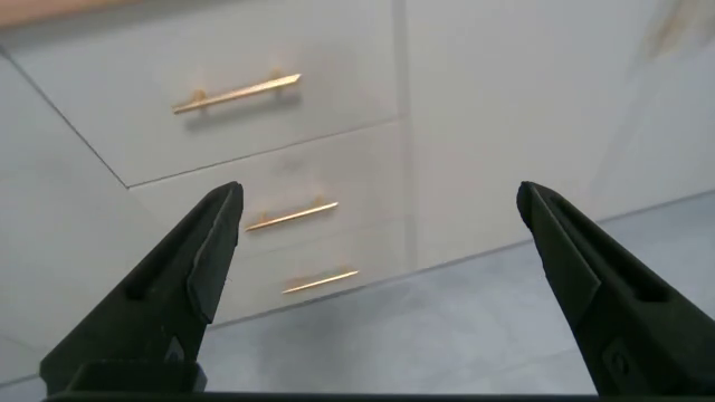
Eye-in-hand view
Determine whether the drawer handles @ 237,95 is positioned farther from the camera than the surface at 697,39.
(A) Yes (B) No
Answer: B
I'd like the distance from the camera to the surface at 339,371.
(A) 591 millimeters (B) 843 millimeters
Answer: B
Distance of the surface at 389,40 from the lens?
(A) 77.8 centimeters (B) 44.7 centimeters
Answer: B
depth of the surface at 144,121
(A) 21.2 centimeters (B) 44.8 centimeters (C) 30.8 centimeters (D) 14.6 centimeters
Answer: B
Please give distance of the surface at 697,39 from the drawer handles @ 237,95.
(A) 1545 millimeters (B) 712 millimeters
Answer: B
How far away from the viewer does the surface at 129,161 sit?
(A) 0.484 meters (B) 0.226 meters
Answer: A
